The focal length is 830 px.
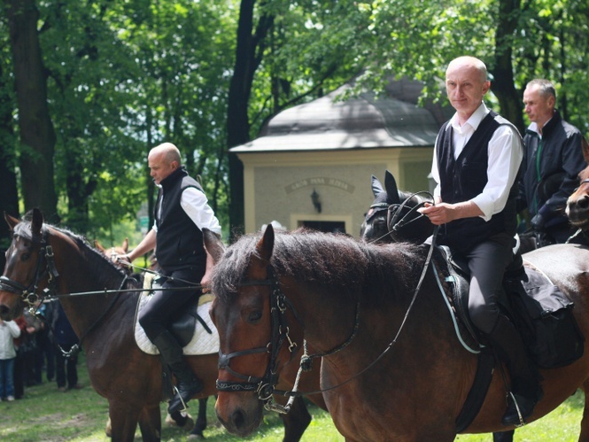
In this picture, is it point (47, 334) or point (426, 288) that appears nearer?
point (426, 288)

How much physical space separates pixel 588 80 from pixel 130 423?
14682 mm

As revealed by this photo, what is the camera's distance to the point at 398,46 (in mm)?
17055

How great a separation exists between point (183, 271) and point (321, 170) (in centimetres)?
1254

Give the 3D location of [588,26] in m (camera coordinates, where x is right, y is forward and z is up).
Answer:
(7.83, 22.02, 5.19)

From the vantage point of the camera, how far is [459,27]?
52.6 ft

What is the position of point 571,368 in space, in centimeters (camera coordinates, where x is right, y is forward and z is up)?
(172, 513, -91)

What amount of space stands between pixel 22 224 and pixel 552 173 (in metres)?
4.70

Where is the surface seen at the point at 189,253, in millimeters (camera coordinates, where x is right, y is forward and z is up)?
(-936, 7422, -294)

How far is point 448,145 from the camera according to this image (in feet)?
15.7

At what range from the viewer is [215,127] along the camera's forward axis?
29151 mm

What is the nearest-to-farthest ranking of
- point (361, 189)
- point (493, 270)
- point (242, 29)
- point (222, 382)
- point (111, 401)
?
point (222, 382)
point (493, 270)
point (111, 401)
point (361, 189)
point (242, 29)

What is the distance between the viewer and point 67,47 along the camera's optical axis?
66.4ft

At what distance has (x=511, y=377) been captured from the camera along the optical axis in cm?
480

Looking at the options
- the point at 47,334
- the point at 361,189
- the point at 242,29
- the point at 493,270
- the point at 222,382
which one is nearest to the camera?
the point at 222,382

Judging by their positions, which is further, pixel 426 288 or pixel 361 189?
pixel 361 189

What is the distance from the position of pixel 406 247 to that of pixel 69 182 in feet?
68.7

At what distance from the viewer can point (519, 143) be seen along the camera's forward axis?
4.57 meters

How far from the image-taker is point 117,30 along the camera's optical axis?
24.8 meters

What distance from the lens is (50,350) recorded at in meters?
16.4

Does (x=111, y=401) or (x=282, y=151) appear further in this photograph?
(x=282, y=151)

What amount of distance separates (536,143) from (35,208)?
4.44m

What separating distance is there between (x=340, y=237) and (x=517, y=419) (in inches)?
59.9
